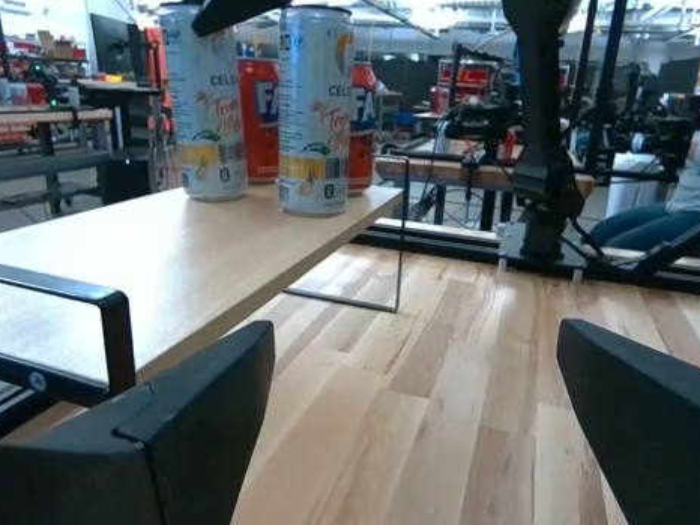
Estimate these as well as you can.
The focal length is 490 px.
<question>Seen from the camera, which direction should I sweep my arm to get from the red can located at (259,68) over to the orange can located at (365,90): right or left?</question>
<answer>right</answer>
<question>Seen from the camera, is the motion right or left when the hand shifts sideways from where the red can located at (259,68) is to where the orange can located at (365,90) is?</question>
<answer>right</answer>
